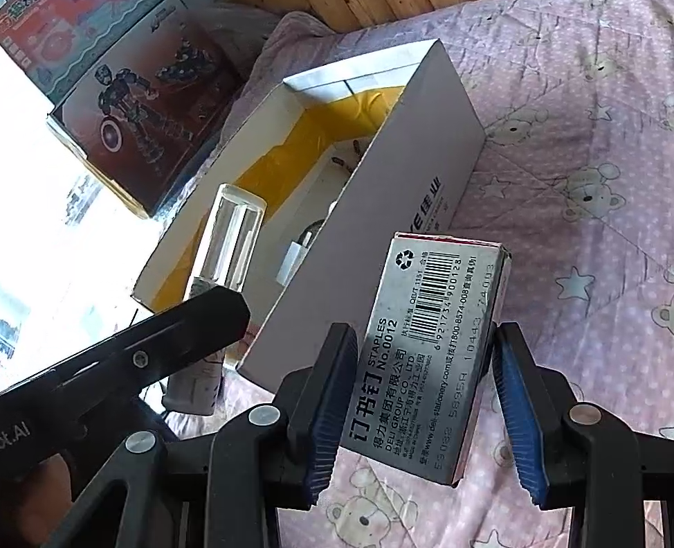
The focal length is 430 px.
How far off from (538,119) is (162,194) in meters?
0.79

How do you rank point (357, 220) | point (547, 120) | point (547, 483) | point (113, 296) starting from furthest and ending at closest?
1. point (113, 296)
2. point (547, 120)
3. point (357, 220)
4. point (547, 483)

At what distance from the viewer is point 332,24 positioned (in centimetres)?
82.3

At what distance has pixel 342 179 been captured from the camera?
1.617 ft

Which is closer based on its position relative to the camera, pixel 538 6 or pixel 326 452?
pixel 326 452

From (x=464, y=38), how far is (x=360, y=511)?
604 millimetres

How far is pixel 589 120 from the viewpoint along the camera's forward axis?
0.32 metres

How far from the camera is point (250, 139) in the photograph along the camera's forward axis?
45.8cm

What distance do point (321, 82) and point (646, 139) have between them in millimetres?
339

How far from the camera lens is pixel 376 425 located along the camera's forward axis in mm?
119

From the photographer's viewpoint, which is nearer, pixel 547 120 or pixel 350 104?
pixel 547 120

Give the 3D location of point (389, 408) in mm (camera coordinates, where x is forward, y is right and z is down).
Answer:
(118, 14, 39)

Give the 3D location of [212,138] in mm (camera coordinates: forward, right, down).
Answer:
(909, -294, -295)

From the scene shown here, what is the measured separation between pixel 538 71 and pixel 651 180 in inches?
8.71

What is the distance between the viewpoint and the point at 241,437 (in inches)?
3.16

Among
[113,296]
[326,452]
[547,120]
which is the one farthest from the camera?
[113,296]

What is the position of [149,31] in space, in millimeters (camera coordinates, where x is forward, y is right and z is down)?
(812, -469, -534)

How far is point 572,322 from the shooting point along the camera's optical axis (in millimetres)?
249

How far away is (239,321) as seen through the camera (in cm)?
13.8

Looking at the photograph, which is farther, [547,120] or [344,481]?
[547,120]

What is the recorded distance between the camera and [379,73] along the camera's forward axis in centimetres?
38.2

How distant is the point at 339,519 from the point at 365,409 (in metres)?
0.20

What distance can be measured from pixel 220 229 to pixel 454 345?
0.09 m
